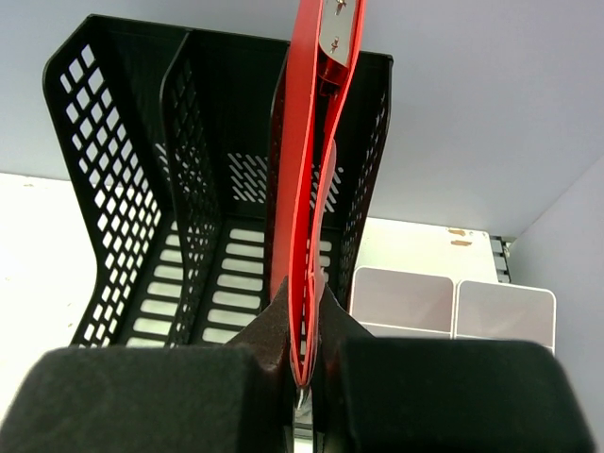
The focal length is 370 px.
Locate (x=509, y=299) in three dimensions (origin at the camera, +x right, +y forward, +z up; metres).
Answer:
(0.193, 0.352, -0.067)

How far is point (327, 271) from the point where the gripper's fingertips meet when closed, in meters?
0.32

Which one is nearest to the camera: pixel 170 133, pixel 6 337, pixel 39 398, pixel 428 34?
pixel 39 398

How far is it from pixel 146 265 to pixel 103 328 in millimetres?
99

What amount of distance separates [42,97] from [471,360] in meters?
0.52

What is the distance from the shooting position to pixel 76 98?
0.962 feet

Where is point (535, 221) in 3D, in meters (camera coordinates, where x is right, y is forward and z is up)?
(0.322, 0.517, 0.011)

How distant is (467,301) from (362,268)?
0.10m

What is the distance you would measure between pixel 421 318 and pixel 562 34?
277 millimetres

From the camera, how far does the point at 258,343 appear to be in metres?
0.08

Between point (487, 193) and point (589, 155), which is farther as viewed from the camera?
point (487, 193)

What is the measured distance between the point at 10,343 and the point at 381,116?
460 millimetres

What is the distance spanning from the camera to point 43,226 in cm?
49.5

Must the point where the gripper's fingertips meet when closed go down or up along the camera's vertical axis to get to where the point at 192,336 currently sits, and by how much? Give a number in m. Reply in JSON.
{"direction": "down", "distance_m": 0.100}

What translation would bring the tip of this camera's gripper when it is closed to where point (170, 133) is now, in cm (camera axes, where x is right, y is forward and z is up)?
(-10.1, 13.2, 9.6)

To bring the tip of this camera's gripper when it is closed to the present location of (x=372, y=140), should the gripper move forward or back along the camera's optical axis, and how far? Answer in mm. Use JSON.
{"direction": "forward", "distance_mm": 163}

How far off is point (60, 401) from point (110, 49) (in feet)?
1.18

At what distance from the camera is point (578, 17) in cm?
30.4

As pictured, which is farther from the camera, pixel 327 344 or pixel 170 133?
pixel 170 133

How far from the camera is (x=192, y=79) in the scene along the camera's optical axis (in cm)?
30.5

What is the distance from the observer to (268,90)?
0.33 metres

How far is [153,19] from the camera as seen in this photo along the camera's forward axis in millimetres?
335

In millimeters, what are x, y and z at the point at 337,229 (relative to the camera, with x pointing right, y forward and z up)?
(40, 481, -1)

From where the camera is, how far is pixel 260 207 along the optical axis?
0.48 metres

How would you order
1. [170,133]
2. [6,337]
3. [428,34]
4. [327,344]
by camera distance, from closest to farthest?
[327,344]
[170,133]
[428,34]
[6,337]

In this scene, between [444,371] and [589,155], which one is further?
[589,155]

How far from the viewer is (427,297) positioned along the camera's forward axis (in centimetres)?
35.0
